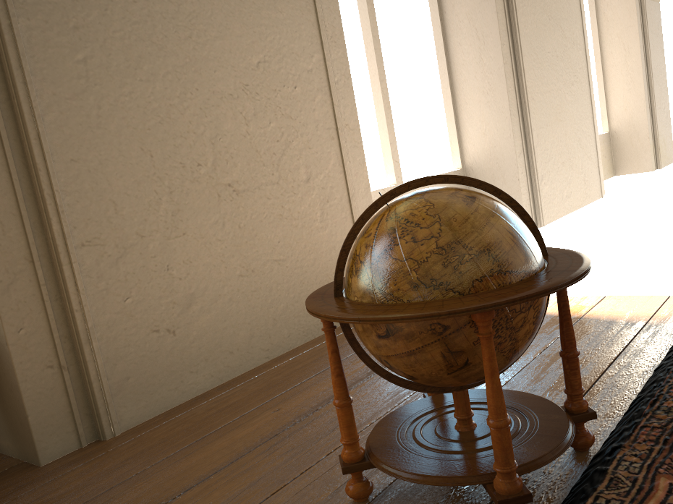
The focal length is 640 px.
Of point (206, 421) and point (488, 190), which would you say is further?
point (206, 421)

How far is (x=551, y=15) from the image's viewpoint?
11.0 meters

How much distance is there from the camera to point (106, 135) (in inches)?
179

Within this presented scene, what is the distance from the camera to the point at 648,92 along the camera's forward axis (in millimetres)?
15935

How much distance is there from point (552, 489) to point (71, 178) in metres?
3.48

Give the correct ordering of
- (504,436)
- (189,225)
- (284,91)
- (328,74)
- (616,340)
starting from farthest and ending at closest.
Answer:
(328,74)
(284,91)
(189,225)
(616,340)
(504,436)

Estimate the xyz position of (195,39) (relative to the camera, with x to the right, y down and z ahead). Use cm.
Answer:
(-112, -170, 518)

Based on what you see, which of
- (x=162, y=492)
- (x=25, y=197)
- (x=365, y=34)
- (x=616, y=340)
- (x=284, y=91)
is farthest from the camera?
(x=365, y=34)

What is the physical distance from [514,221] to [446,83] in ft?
26.5

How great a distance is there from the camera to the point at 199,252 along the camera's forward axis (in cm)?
509

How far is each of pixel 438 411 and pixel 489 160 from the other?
24.7 feet

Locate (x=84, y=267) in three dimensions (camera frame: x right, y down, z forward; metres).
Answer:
(-1.71, 0.10, 4.35)

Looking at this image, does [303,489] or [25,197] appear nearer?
[303,489]

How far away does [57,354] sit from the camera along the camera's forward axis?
426 centimetres

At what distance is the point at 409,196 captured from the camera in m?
2.82

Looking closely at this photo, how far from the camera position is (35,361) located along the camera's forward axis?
416 centimetres

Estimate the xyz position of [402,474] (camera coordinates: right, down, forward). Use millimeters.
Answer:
(283, 953, 2717)

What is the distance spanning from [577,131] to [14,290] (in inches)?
407

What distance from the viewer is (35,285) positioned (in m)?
4.19

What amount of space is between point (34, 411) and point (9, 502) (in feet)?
2.00

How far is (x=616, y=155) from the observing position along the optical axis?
16.4 metres

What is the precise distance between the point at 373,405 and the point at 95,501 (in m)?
1.73

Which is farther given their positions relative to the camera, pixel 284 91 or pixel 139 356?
pixel 284 91
